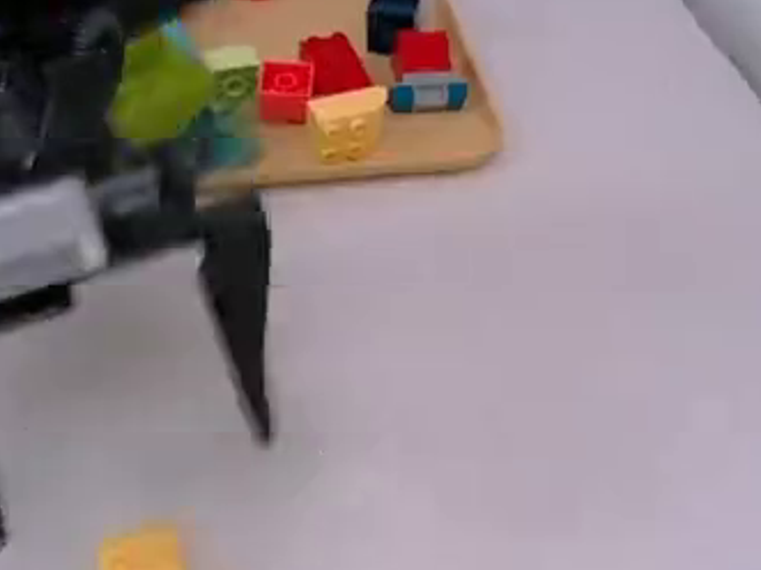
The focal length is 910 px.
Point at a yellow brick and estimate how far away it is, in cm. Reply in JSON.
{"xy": [141, 566], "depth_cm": 35.9}
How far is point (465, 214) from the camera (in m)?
0.511
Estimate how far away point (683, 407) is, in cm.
43.4
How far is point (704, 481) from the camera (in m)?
0.410
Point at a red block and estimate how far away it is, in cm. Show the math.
Location: (283, 81)
Opposite edges: (286, 63), (286, 120)
Size in the image = 120 - 63 = 57 px
Physical size ≈ 3.6 cm
Distance from the camera = focal length × physical size / size in the image = 910 × 3.6 / 57 = 57.5 cm
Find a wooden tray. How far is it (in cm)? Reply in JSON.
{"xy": [311, 8], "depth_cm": 62.7}
